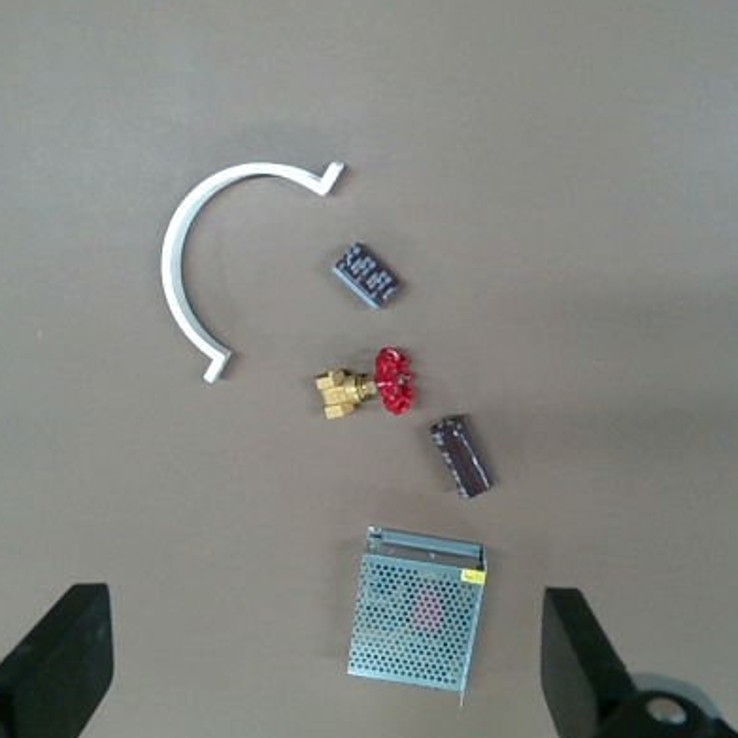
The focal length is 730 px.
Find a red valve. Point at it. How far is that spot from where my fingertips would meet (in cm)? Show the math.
Where the fingertips would meet: pixel (326, 628), depth ≈ 16.4 cm
Red valve: pixel (393, 380), depth ≈ 55.6 cm
Forward = object depth - fingertip depth = 55.6 - 16.4 = 39.2 cm
Right of the fingertips ≈ 2.7 cm
Down from the fingertips ≈ -4.0 cm
Distance = √(forward² + right² + down²) = √(39.2² + 2.7² + (-4.0)²) = 39.5 cm
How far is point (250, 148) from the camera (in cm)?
57.2
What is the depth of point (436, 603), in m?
0.594
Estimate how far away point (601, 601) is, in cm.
61.6
